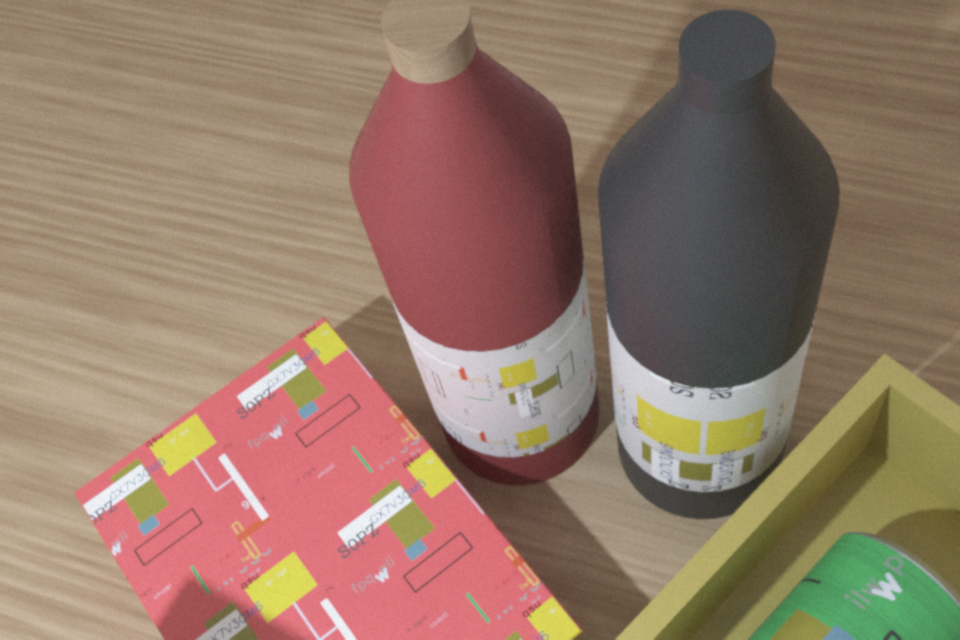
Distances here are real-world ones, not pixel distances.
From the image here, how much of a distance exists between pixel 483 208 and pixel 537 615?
0.211 m

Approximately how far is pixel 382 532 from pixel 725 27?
0.306 meters

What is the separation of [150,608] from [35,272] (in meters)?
0.277

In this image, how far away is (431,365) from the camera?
547 millimetres

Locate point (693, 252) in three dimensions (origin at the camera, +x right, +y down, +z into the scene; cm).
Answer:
(7.4, -2.3, 41.8)

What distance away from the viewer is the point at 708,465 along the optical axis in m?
0.562

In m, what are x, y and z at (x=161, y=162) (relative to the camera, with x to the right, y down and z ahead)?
(-0.209, -0.103, 0.791)

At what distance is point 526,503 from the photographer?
0.642 m

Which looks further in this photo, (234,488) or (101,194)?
(101,194)

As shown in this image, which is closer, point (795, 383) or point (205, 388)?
point (795, 383)

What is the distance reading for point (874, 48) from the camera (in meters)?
0.760

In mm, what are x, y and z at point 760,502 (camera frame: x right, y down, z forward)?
(128, 83, 548)

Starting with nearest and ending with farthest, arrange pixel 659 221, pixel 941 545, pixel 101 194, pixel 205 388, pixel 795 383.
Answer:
pixel 659 221
pixel 795 383
pixel 941 545
pixel 205 388
pixel 101 194

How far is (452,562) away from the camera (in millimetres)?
569

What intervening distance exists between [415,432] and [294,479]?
0.212 feet

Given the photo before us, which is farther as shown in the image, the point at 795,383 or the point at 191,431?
the point at 191,431

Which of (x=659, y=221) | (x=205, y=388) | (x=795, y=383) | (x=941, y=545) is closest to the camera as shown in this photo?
(x=659, y=221)

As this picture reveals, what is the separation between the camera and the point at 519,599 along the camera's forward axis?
0.556 meters

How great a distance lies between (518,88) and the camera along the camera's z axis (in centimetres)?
44.1

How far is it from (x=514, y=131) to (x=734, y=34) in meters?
0.089

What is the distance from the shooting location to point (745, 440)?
1.779 ft

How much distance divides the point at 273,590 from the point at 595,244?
0.280m

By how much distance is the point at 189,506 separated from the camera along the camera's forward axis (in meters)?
0.601
